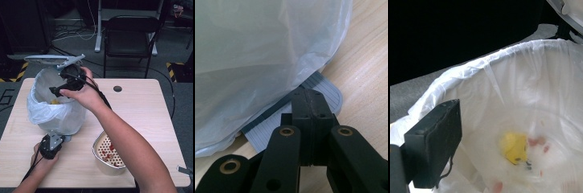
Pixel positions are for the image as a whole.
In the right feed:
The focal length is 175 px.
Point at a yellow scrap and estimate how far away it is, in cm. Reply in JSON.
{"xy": [514, 146], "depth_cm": 23.6}
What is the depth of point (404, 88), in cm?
128.3
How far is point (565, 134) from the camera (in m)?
0.289
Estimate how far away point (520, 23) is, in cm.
132.4
